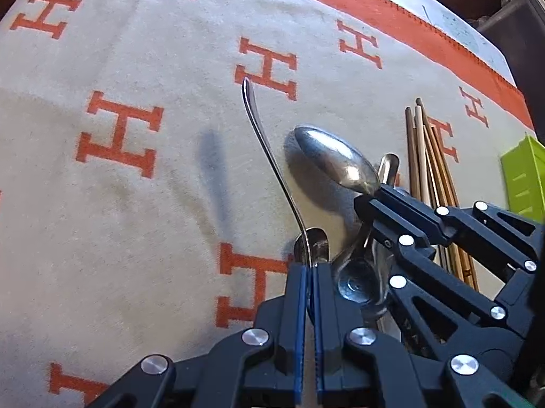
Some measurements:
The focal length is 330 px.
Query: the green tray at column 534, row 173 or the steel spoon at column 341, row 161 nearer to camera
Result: the steel spoon
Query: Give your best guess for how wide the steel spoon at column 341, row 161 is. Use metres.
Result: 0.023 metres
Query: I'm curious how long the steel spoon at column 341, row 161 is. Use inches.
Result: 2.4 inches
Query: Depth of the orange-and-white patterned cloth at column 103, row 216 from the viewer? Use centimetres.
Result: 14.1 centimetres
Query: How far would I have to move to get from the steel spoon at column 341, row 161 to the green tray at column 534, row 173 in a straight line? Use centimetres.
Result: 25.0 centimetres
